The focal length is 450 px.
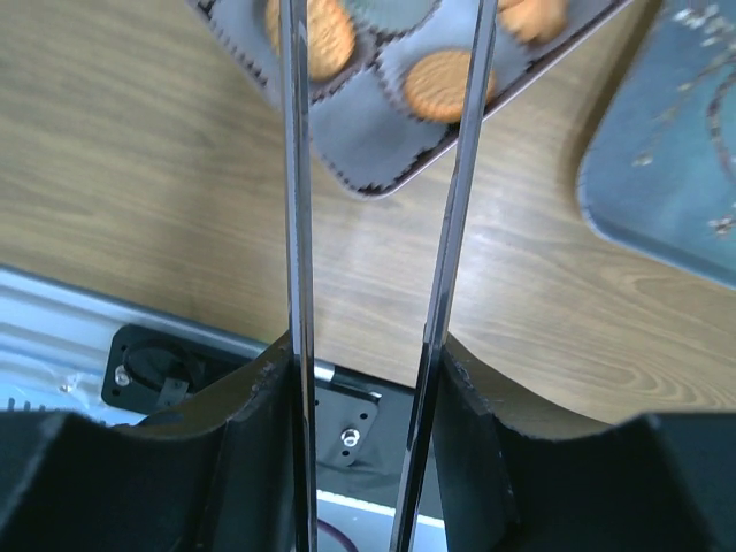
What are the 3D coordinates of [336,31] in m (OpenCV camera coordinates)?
(-0.018, -0.127, 0.228)

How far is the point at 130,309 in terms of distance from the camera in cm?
31.4

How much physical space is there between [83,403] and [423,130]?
1.039ft

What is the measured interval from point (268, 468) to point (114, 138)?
25.5 centimetres

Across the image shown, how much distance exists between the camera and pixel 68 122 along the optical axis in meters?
0.264

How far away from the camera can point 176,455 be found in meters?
0.050

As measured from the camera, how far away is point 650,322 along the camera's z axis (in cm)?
34.6

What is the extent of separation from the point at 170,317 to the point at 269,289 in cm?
7.5

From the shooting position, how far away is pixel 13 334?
314mm

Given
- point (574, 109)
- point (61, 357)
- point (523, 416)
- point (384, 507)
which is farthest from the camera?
point (384, 507)

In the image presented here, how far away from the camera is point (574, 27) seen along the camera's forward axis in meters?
0.236

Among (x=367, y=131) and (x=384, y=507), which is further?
(x=384, y=507)

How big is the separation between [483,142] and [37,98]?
26.6 centimetres

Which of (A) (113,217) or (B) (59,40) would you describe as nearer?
(B) (59,40)

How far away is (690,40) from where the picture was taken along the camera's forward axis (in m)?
0.262

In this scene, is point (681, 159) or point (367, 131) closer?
point (367, 131)

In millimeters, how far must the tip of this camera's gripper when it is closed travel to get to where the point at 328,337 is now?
188

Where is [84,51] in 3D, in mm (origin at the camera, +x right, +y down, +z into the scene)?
(-161, -128, 250)

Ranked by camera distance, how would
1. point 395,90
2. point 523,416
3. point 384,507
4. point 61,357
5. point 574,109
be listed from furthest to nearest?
point 384,507 > point 61,357 > point 574,109 > point 395,90 > point 523,416

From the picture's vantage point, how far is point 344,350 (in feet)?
1.111

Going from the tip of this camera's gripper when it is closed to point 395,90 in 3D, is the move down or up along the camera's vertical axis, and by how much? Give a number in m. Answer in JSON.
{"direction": "up", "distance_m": 0.122}

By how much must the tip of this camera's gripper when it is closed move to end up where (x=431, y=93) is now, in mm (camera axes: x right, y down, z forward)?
(35, -119, 95)

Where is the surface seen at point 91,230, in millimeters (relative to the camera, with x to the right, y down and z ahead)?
(-183, -32, 290)

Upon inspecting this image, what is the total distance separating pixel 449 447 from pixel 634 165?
265 millimetres

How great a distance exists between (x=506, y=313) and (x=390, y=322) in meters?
0.087

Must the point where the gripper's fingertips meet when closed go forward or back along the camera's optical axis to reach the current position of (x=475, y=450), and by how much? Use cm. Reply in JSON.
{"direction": "back", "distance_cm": 7.1}

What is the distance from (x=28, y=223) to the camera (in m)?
0.285
